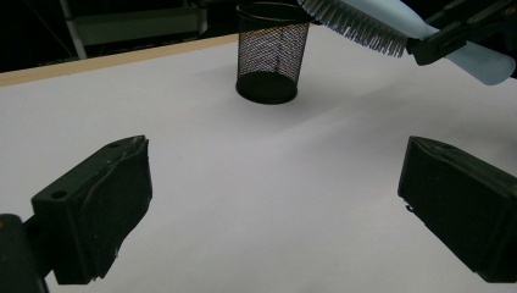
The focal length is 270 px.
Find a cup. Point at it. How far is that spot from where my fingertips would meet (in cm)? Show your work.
Where the fingertips would meet: pixel (281, 151), depth ~ 11.2 cm
Cup: pixel (272, 51), depth ~ 29.0 cm
Ahead = object depth - fingertip depth = 29.0 - 11.2 = 17.8 cm
Right of the fingertips ~ 0.6 cm
Down from the fingertips ~ -10.6 cm
Distance = sqrt(ahead**2 + right**2 + down**2) = sqrt(17.8**2 + 0.6**2 + (-10.6)**2) = 20.7 cm
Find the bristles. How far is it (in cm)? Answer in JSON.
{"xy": [356, 28], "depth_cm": 22.5}
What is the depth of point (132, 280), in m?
0.16
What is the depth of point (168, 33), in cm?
166.9
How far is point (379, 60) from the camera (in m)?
0.48
